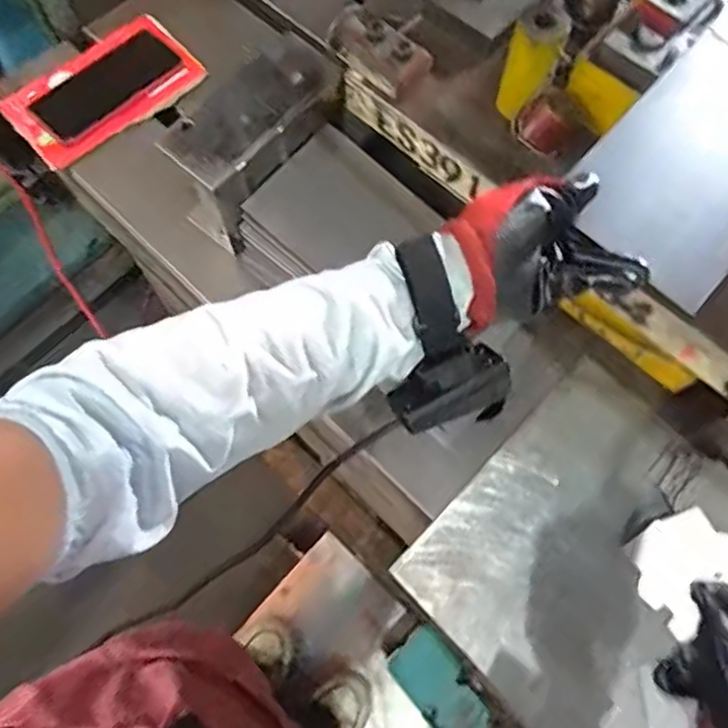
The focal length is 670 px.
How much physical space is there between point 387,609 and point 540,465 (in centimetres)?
84.3

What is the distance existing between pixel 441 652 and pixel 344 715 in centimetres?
19.9

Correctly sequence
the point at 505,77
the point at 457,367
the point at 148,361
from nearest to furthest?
the point at 148,361
the point at 457,367
the point at 505,77

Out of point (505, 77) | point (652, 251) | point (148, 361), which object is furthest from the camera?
point (505, 77)

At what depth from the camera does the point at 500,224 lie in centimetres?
38.9

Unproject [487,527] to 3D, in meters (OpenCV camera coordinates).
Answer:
(0.103, 0.130, 0.573)

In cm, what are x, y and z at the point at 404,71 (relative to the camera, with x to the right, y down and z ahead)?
(3.5, -25.1, 53.8)

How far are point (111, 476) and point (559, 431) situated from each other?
0.414 m

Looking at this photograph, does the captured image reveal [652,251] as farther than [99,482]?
Yes

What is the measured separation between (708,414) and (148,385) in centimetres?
47.3

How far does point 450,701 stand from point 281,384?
1040 mm

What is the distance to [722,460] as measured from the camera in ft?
1.892

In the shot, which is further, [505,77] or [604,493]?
[604,493]

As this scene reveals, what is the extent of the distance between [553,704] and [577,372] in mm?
265

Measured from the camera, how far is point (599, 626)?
56.6cm

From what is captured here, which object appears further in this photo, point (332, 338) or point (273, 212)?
point (273, 212)

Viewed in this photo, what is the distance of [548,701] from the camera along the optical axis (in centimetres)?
56.0

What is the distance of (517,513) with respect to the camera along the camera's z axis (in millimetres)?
580

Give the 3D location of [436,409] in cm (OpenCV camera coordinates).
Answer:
(4.3, 2.4, 39.3)

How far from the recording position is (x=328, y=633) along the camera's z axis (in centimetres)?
134.5

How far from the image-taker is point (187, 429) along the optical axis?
1.108 feet

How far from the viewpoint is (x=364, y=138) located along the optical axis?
70.9cm

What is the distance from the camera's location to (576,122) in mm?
520
